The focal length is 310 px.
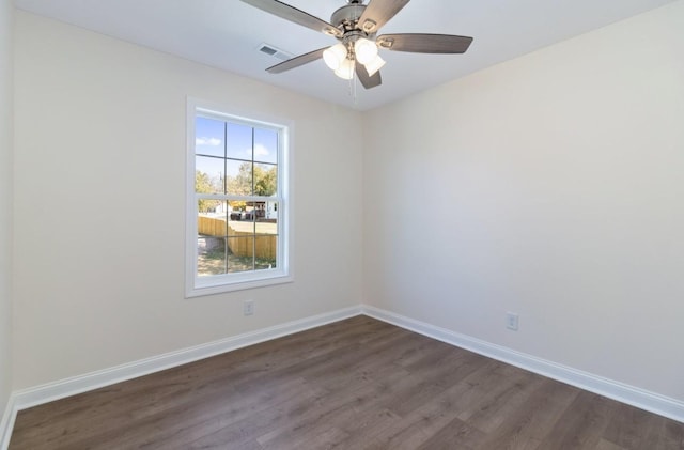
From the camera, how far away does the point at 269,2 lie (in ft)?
4.52

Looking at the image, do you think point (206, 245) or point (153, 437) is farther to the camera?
point (206, 245)

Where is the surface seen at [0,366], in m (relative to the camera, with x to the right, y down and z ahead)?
(-1.81, 0.75, 1.67)

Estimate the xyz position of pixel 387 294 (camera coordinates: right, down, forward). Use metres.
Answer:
(0.53, 0.82, 3.70)

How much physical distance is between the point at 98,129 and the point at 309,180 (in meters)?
1.85

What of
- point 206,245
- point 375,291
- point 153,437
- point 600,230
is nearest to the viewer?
point 153,437

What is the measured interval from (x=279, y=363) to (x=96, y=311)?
1.40 meters

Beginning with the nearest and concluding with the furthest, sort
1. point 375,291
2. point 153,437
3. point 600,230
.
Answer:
point 153,437
point 600,230
point 375,291

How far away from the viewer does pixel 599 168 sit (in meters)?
2.21

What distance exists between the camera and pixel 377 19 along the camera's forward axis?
60.1 inches

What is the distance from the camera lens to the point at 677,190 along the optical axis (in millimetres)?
1933

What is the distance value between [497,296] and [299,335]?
1934 millimetres

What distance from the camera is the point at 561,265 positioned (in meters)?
2.38

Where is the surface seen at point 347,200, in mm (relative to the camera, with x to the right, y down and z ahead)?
(72, -300, 3844)

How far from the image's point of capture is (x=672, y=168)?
194 cm

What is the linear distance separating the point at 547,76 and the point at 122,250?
3.50m

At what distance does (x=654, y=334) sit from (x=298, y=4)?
3074 mm

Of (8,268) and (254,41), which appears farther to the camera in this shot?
(254,41)

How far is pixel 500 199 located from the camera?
272cm

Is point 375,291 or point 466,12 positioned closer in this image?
point 466,12

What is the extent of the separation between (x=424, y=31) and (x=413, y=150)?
4.30 feet

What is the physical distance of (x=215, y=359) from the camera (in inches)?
106

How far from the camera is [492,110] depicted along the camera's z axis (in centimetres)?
276
